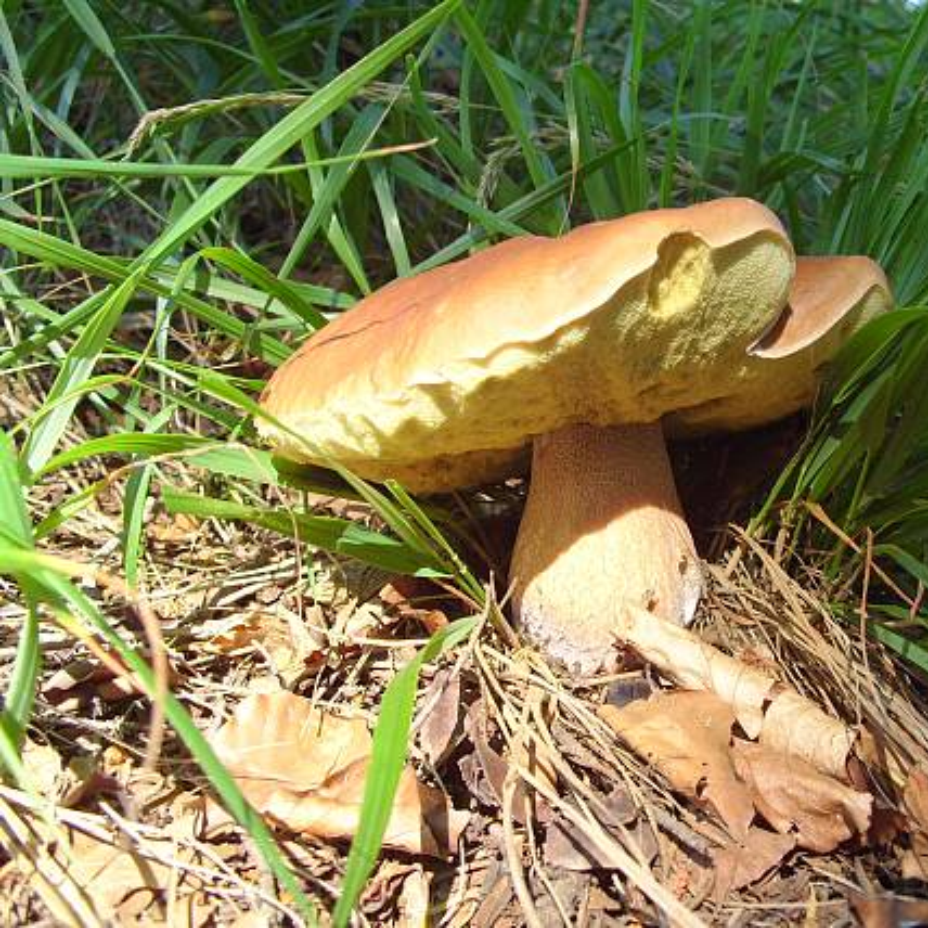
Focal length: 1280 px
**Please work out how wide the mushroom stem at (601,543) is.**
58 millimetres

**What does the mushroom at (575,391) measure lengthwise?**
182 millimetres

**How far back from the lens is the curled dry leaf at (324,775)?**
364 millimetres

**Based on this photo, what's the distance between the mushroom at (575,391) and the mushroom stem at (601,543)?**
63 millimetres

